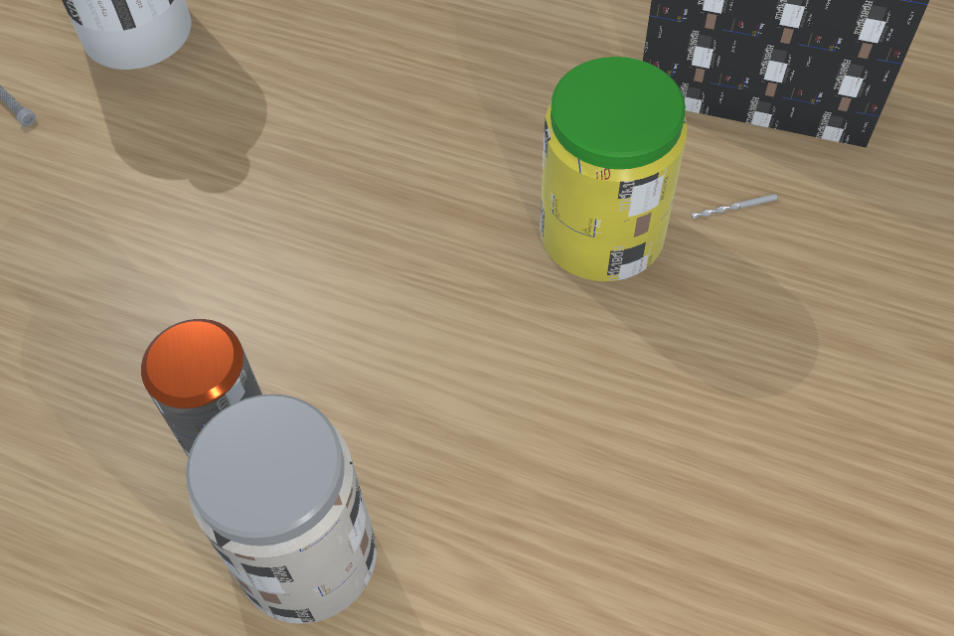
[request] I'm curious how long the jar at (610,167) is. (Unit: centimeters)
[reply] about 14.8 centimeters
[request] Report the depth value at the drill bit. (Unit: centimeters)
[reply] about 76.5 centimeters
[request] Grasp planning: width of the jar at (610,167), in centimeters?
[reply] about 8.4 centimeters
